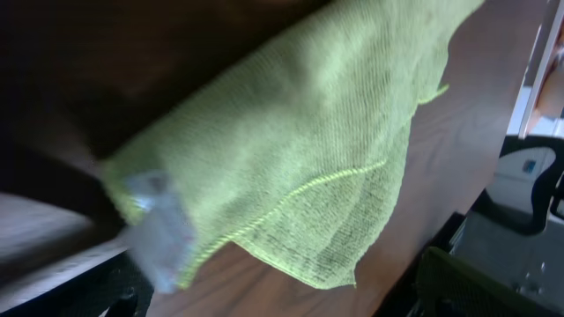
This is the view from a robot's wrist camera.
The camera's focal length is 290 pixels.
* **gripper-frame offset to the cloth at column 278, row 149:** 0.2 cm left, then 2.1 cm up, then 4.4 cm forward
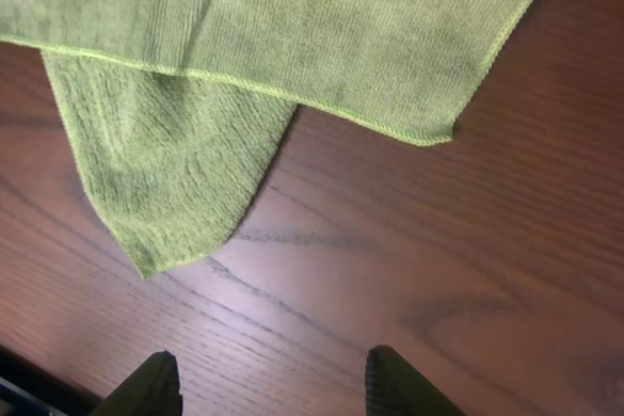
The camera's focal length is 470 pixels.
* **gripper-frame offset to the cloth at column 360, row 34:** 4.7 cm right, then 5.4 cm up, then 17.9 cm forward
